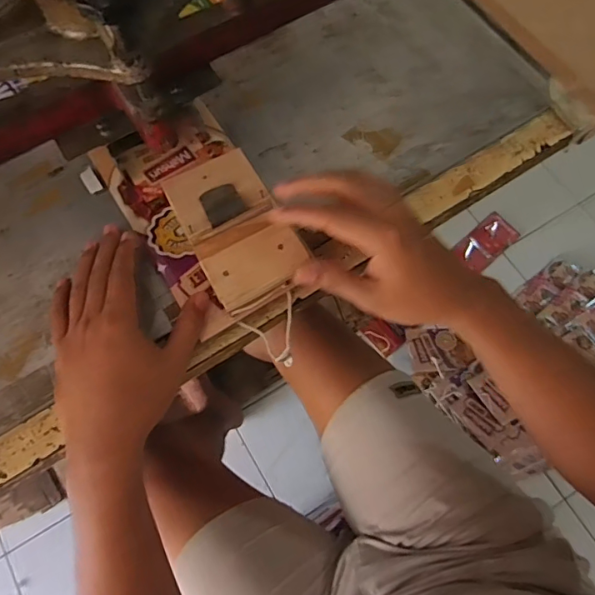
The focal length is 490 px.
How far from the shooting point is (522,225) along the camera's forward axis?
148.8 cm

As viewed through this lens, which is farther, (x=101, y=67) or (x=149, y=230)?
(x=149, y=230)

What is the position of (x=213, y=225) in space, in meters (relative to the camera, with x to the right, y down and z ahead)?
(-0.069, -0.059, 0.402)

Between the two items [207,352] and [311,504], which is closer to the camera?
[207,352]

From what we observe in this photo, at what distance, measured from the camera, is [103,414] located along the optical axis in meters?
0.352

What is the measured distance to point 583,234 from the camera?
1453 mm

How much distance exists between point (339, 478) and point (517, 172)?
41.1 cm

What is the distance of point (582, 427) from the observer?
391 millimetres

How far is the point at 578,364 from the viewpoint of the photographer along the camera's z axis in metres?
0.394

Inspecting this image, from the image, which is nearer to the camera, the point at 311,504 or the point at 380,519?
the point at 380,519

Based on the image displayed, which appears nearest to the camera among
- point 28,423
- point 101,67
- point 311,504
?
point 101,67

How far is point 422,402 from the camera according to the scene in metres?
0.610

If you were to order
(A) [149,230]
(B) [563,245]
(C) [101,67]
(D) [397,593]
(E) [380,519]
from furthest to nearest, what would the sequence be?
1. (B) [563,245]
2. (E) [380,519]
3. (D) [397,593]
4. (A) [149,230]
5. (C) [101,67]

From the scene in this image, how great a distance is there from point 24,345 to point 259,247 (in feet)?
0.698

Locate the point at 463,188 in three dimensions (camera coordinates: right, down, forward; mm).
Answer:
(158, -103, 463)

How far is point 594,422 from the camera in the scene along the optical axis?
383 millimetres

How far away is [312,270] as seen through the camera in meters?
0.375

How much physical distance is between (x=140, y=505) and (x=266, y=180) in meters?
0.295

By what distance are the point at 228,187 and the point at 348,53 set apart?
0.729 ft

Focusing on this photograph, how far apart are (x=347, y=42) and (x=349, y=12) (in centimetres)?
4.5

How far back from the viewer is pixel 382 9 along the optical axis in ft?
1.765

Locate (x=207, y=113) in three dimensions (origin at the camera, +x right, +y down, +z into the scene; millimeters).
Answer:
(-90, -184, 488)

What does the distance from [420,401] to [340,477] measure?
0.138 m
